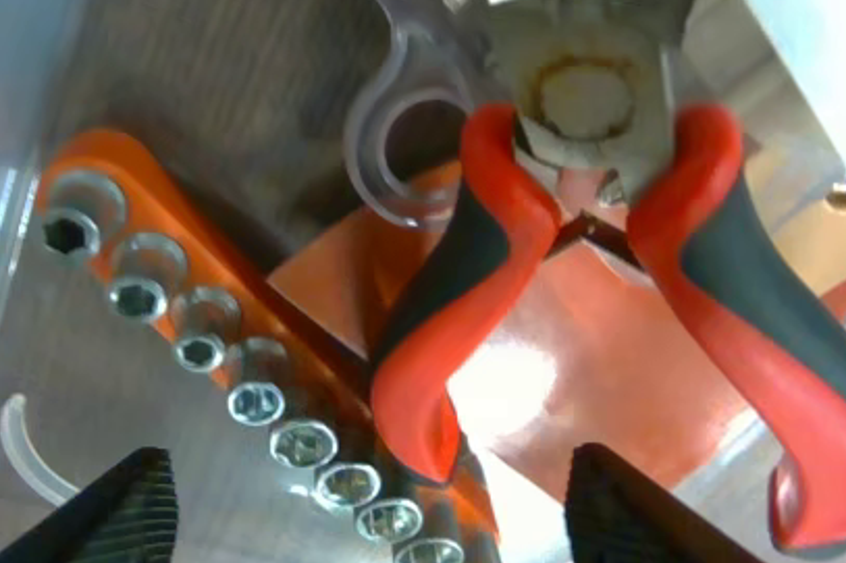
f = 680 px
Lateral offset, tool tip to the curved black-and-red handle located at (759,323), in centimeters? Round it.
right by 4cm
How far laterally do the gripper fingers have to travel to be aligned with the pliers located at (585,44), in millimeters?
right by 21mm
